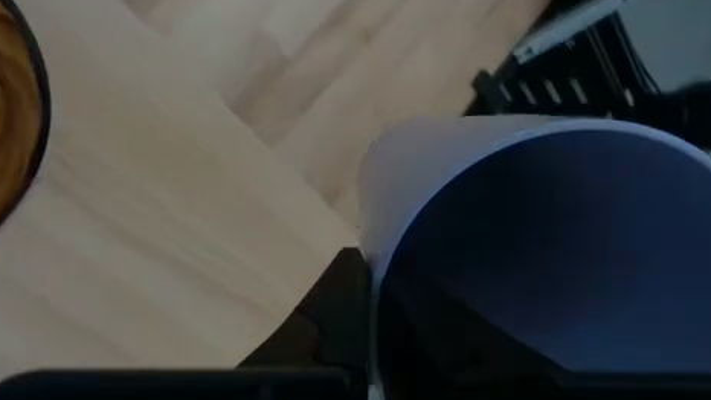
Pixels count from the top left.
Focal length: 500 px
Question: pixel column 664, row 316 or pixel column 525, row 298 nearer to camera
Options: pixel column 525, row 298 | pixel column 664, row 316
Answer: pixel column 664, row 316

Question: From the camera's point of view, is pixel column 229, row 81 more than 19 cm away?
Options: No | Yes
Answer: Yes

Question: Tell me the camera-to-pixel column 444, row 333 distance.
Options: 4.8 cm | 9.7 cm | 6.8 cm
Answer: 6.8 cm

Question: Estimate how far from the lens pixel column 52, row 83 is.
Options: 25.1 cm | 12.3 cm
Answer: 25.1 cm

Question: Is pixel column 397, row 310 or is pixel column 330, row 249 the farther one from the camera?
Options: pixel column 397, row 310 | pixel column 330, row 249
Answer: pixel column 330, row 249

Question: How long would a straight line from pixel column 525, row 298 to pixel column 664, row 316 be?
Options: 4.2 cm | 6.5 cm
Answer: 4.2 cm

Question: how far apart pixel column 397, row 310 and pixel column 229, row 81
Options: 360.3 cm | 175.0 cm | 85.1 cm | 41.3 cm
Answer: 41.3 cm

